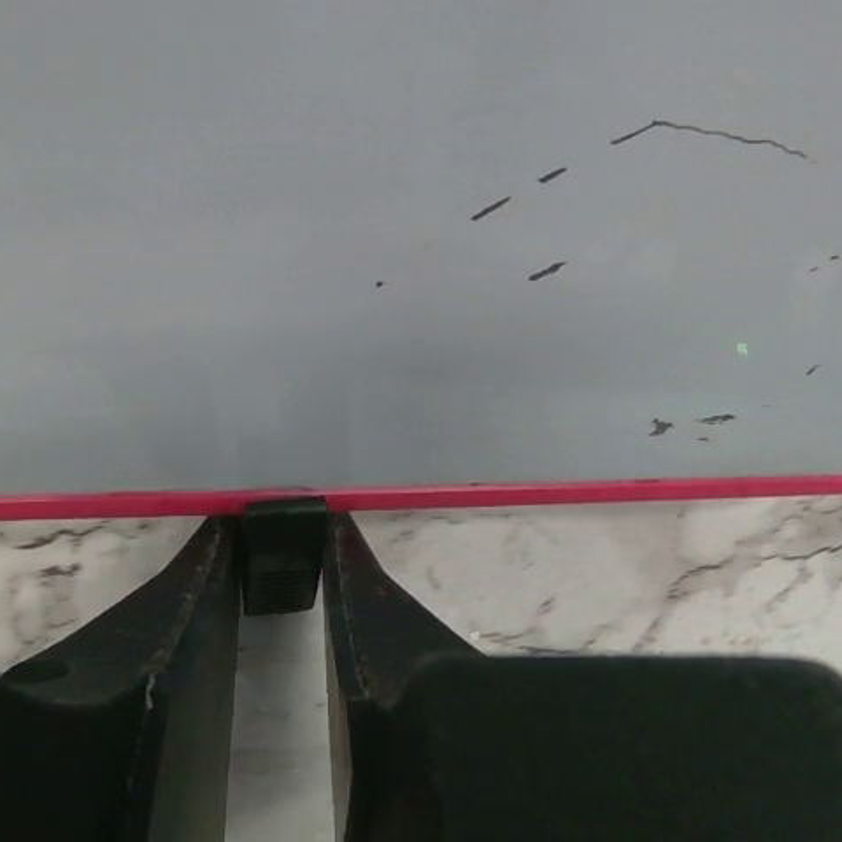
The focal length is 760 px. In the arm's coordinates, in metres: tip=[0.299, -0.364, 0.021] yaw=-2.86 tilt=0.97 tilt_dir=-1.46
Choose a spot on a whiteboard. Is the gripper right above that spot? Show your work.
Whiteboard: pixel (9, 246)
Going straight down, the gripper lands at: (282, 525)
Gap right in the image ~ -0.053 m
Gap up in the image ~ 0.054 m
Image right, in the arm's axes = (cos(yaw), sin(yaw)) = (cos(-2.86), sin(-2.86)) = (-0.961, -0.278)
Image up, in the arm's axes = (-sin(yaw), cos(yaw)) = (0.278, -0.961)
Move = gap right * image right + gap up * image up = -0.053 * (-0.961, -0.278) + 0.054 * (0.278, -0.961) = (0.066, -0.037) m
Target = tip + move = (0.299, -0.364) + (0.066, -0.037) = (0.365, -0.401) m
Distance to move = sqrt(0.066**2 + (-0.037)**2) = 0.076 m
Lined up (within 0.02 m)? 0.076 >= 0.02, so no
